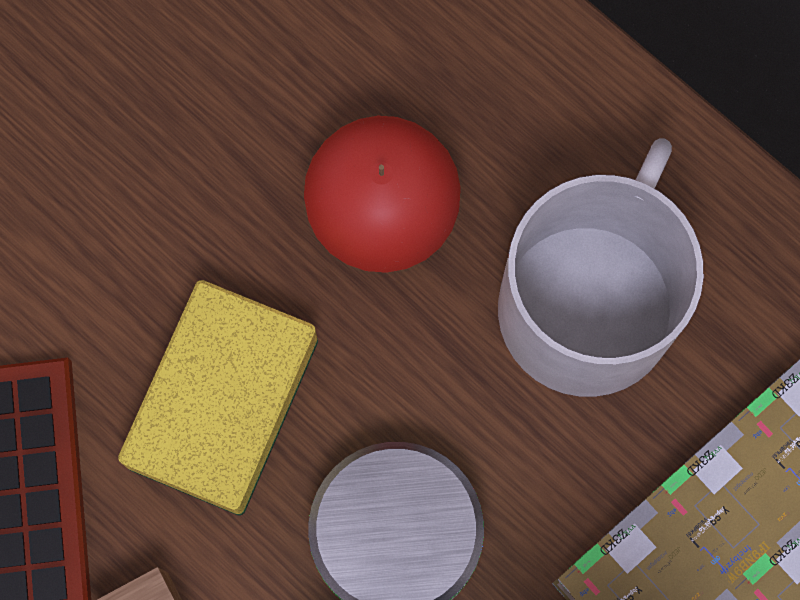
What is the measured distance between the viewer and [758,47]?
138.0cm

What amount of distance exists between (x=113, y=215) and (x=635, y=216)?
27.0 centimetres

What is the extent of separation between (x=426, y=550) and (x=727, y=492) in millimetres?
149

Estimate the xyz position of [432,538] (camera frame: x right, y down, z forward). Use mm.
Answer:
(16, 115, 835)

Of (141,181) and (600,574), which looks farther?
(141,181)

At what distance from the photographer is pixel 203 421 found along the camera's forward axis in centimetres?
85.0

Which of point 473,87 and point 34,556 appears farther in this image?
point 473,87

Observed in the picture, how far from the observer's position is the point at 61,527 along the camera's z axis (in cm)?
85.7

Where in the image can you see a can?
(396, 525)

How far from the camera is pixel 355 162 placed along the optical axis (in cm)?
83.9

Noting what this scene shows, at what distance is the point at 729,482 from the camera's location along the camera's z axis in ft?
2.766

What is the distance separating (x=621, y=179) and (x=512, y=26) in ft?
0.491

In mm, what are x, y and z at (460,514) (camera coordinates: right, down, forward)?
(29, 103, 837)

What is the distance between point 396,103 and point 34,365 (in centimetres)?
23.3

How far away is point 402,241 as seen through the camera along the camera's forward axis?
84.3 centimetres

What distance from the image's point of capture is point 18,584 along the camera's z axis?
0.848 m

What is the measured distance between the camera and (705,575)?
0.833 m
